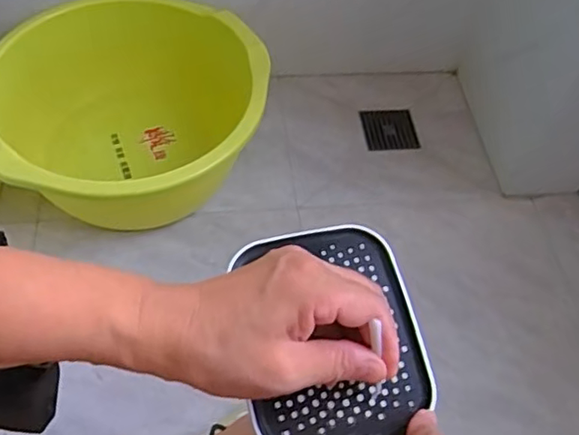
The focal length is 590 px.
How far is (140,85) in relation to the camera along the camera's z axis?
102.3cm

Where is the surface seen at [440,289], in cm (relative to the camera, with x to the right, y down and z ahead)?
(22.7, 10.9, 88.7)

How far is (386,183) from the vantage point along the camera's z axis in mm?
1005

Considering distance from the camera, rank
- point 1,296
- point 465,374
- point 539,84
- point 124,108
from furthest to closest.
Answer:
point 124,108 > point 539,84 > point 465,374 > point 1,296

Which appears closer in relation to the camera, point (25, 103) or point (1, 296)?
point (1, 296)

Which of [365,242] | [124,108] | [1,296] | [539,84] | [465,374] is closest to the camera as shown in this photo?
[1,296]

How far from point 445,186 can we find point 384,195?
110 mm

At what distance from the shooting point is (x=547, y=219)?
975 mm

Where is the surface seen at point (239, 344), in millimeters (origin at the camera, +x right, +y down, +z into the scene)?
(-21, 54, 250)

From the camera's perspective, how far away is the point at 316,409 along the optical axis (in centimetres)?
30.2

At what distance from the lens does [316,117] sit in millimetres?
1080

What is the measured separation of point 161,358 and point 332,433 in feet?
0.33

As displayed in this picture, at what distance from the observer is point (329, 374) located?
268 millimetres

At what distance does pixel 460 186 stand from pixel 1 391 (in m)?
0.86

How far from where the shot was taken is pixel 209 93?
1.04 meters

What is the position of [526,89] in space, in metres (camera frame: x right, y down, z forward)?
(0.376, -0.203, 0.938)

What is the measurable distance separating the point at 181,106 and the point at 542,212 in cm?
64.6

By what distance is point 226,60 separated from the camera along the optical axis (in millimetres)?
1006

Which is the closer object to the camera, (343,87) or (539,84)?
(539,84)

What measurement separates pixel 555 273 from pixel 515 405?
0.23m

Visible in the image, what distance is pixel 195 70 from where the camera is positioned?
101.6 cm

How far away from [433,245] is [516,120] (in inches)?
10.06

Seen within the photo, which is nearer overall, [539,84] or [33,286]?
[33,286]
